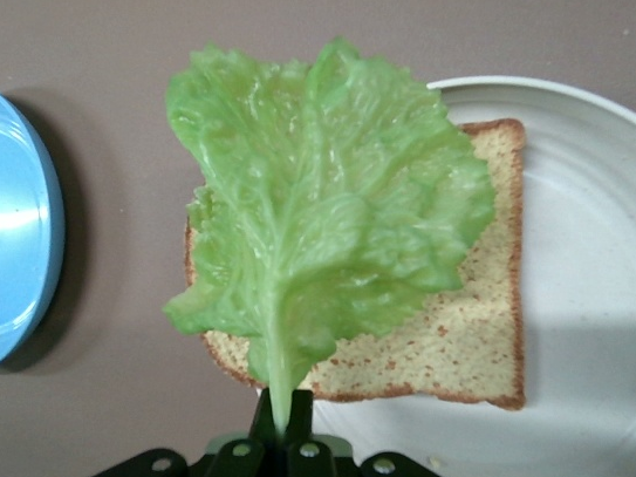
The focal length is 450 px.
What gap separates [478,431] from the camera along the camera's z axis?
199mm

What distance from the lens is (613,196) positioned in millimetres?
178

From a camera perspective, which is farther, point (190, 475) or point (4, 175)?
point (4, 175)

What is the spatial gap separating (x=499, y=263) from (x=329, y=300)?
0.08 m

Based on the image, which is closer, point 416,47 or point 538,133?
point 538,133

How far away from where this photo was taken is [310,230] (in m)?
0.14

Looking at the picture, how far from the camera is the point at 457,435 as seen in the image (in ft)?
0.66

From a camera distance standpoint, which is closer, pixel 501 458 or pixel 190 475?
pixel 190 475

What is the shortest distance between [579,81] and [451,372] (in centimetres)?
13.4

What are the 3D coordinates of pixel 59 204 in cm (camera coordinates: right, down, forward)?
(-16.5, -2.1, 28.8)

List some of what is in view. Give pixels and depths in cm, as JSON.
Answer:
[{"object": "leaf", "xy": [316, 204], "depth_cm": 13.8}, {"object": "bread", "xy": [469, 333], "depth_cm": 18.1}, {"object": "plate", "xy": [609, 263], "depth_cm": 18.0}]

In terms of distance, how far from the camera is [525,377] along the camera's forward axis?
19.2cm

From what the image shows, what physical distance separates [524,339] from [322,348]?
99 mm

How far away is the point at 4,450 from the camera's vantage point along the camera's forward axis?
1.044ft

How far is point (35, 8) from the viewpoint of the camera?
1.033ft

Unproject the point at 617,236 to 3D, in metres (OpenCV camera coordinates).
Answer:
(0.120, -0.001, 0.179)

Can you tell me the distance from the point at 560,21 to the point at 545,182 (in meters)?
0.07

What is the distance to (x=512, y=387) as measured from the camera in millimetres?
177
